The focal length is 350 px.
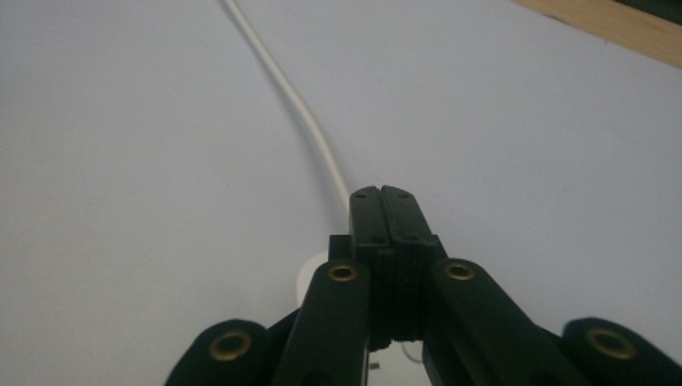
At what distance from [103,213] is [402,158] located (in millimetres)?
187

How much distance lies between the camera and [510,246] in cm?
19.9

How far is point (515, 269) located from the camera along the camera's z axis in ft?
0.632

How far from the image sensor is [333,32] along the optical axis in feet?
0.949

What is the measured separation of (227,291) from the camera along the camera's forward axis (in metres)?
0.186

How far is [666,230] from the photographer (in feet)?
0.671

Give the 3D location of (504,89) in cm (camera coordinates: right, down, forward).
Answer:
(12.2, -7.7, 25.8)

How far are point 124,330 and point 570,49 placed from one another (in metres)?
0.365

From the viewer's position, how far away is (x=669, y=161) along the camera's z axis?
228 millimetres

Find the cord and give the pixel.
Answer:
[291,94]

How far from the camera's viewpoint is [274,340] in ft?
0.201

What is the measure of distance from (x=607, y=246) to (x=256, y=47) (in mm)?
274

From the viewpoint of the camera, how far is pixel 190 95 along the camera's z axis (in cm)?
25.6

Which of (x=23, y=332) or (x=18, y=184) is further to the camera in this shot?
(x=18, y=184)

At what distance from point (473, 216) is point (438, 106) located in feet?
0.285

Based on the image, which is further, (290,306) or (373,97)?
(373,97)

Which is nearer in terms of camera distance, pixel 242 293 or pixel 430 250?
pixel 430 250

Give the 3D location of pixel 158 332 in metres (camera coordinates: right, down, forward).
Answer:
(-0.092, 0.071, 0.176)
